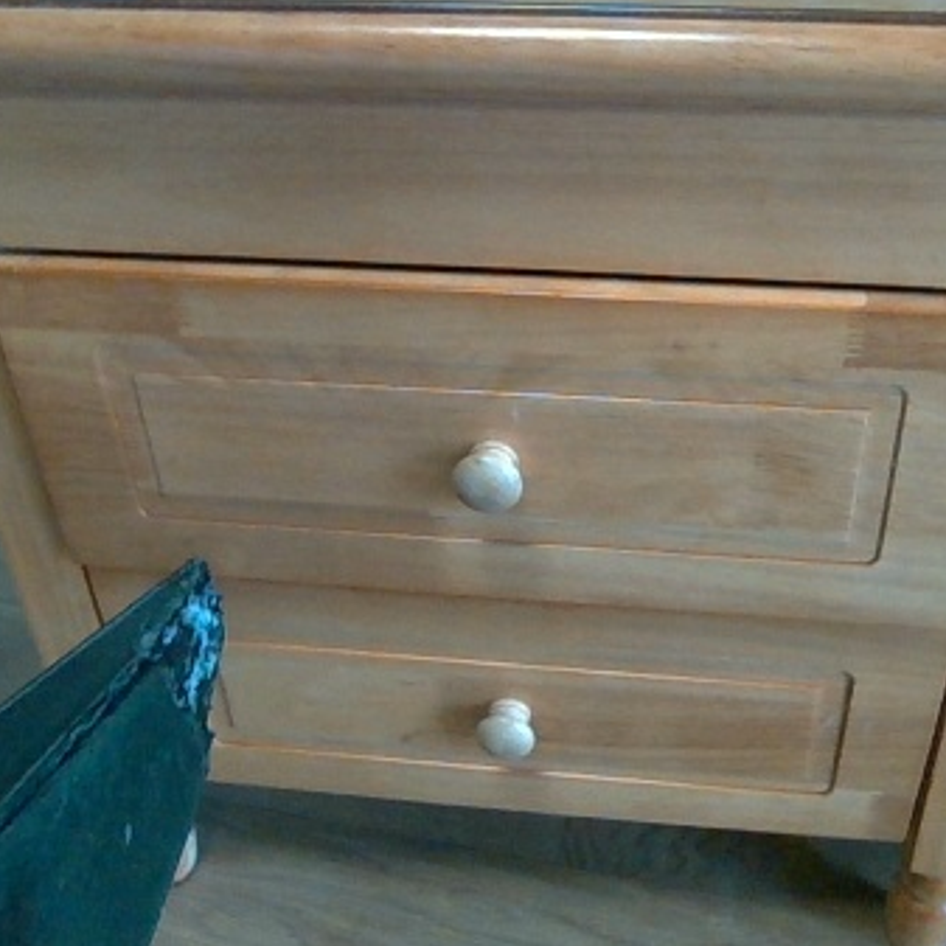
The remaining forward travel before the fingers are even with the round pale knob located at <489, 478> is 9.8in.
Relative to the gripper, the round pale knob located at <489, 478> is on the left.
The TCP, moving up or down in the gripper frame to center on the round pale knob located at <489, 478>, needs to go 7.0in down.
